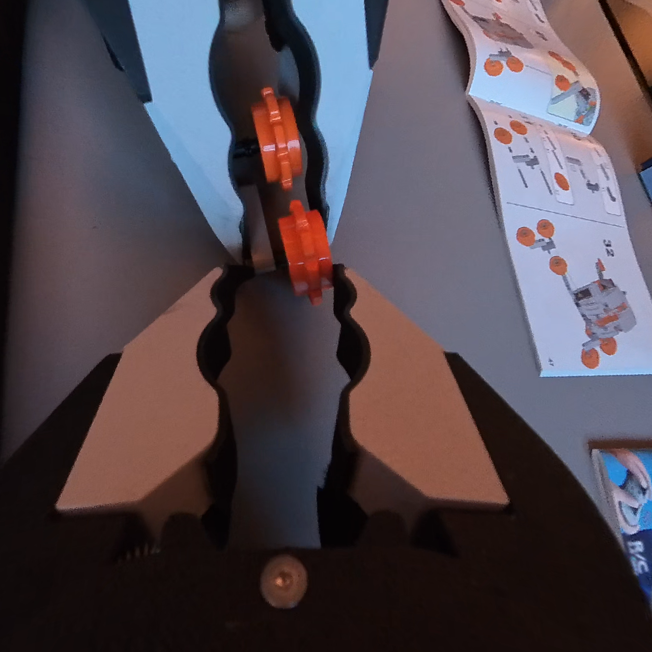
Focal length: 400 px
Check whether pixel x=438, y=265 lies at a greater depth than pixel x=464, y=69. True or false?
False.
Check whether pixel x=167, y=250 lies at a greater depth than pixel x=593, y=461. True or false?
False.
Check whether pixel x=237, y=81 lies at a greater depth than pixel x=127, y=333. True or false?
True.
